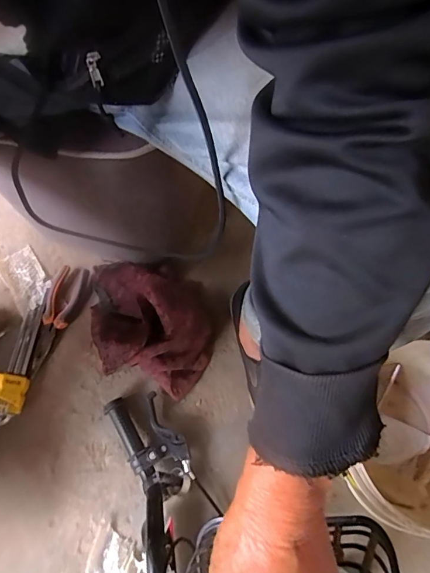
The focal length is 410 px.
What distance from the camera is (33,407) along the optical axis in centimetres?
66.0

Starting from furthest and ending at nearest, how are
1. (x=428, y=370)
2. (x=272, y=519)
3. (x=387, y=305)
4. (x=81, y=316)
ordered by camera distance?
1. (x=81, y=316)
2. (x=428, y=370)
3. (x=272, y=519)
4. (x=387, y=305)

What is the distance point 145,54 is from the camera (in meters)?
0.305

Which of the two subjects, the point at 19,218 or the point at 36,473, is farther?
the point at 19,218

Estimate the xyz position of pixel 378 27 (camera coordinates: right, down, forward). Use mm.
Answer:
(62, -98, 147)

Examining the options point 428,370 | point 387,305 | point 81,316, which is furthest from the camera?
point 81,316

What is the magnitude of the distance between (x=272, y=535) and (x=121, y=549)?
0.452 metres

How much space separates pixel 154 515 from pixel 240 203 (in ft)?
1.359

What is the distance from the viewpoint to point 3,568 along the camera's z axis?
57.9 cm

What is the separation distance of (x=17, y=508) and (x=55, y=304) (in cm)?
29.2

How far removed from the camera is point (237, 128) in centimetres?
31.3

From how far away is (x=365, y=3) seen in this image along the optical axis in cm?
14.4

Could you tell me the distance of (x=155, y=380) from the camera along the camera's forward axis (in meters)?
0.660

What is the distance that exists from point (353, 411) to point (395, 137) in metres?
0.142

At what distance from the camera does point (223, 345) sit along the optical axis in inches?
27.05

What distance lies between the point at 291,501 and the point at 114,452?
468 mm

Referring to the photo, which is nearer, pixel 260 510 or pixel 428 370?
pixel 260 510

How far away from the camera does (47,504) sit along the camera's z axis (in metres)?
0.609

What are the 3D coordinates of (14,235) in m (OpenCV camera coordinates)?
(-0.359, -0.092, 0.747)

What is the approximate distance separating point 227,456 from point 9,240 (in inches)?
20.67

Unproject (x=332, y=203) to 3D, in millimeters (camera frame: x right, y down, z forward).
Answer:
(57, -40, 195)

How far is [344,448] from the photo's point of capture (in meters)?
0.224

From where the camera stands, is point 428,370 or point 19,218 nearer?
point 428,370
